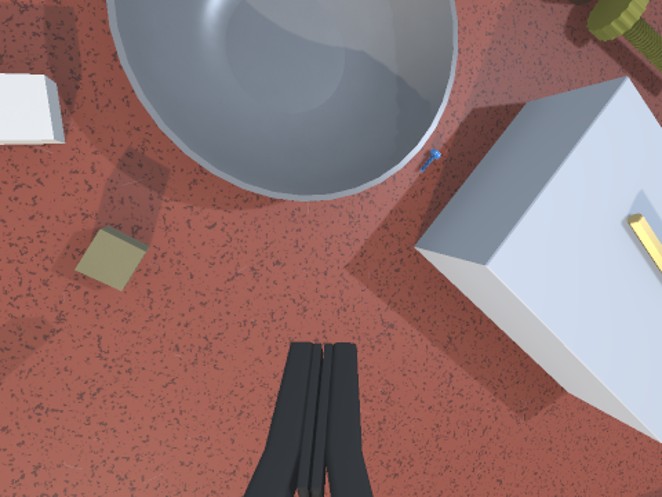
Q: How much farther from the viewer is the bolt at 430,159 than the box at 586,258? Use millimetres. Answer in JSON.
A: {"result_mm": 49}
Q: How much farther from the viewer is the point at 168,354 than the cube at 112,257? Use millimetres. Answer in JSON.
A: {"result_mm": 36}
Q: the depth at the bowl at 291,86? Use millimetres. Answer in JSON.
A: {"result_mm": 262}
Q: depth of the point at 499,210
Use millimetres. Answer in JSON.
A: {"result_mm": 247}
Q: which one is more distant the point at 654,2 or the point at 155,305
Answer in JSON.
A: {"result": "point at 654,2"}
Q: The point at 179,377 closer than 530 millimetres to the lens? Answer in JSON.
A: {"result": true}
